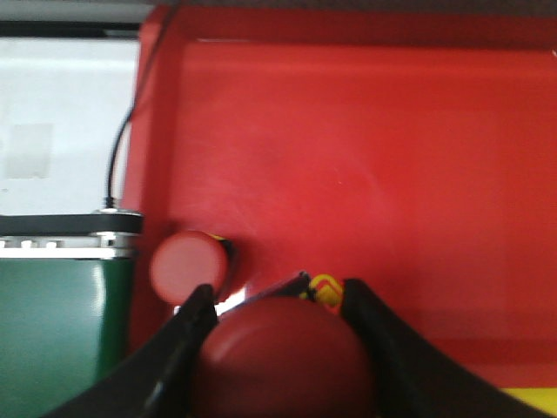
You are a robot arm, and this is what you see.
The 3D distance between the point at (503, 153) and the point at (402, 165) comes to 7.3 cm.
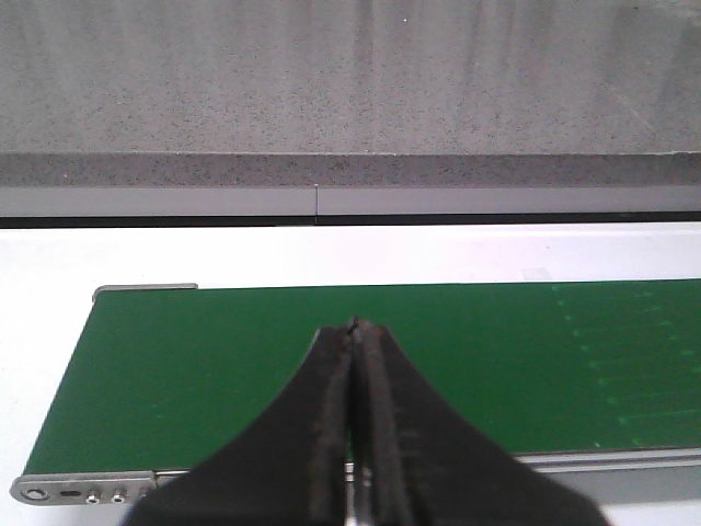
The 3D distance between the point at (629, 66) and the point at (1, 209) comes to 80.3 cm.
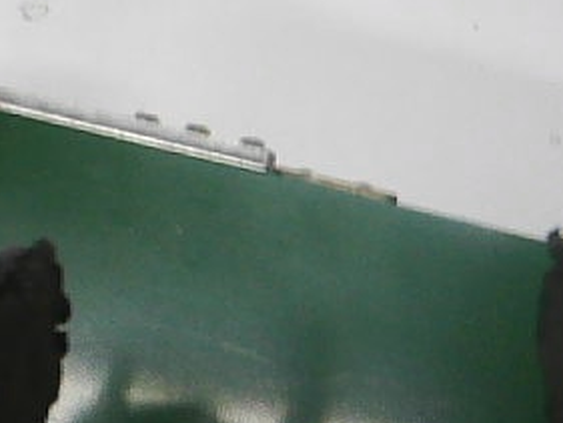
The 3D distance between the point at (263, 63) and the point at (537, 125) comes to 9.5 cm.
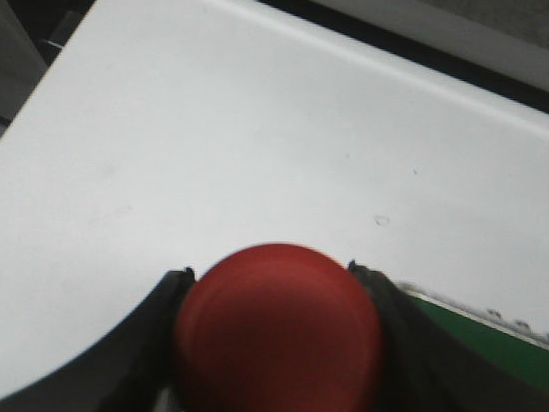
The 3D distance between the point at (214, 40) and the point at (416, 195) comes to 16.6 cm.
